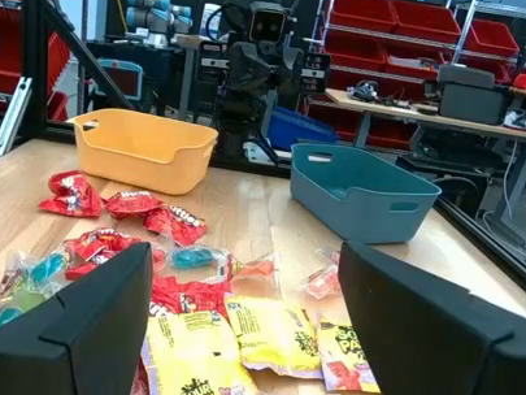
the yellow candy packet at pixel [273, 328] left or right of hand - right
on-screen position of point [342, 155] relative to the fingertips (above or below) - above
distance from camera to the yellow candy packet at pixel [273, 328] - 34.1 centimetres
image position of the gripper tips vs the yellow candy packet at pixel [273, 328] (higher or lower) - higher
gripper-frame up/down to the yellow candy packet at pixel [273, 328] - down: 17.2 centimetres
